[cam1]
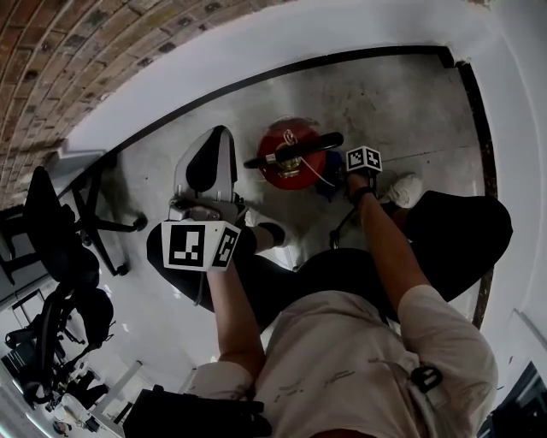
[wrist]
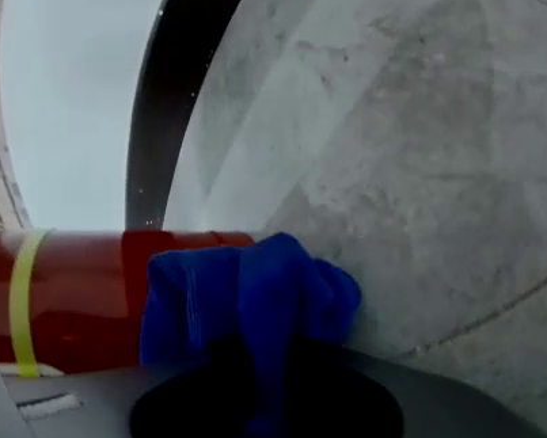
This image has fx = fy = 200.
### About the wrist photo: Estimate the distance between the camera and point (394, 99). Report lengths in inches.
3.1

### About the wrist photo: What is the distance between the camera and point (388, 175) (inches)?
3.2

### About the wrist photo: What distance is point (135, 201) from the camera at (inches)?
15.8

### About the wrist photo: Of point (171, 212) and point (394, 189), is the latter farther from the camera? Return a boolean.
False

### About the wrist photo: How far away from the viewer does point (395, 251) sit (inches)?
3.1

